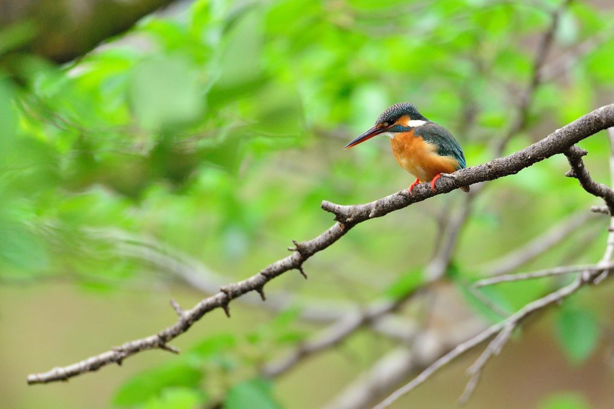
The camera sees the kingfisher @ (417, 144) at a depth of 848 millimetres.
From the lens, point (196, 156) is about 942 millimetres away.
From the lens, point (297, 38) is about 1253 millimetres away.
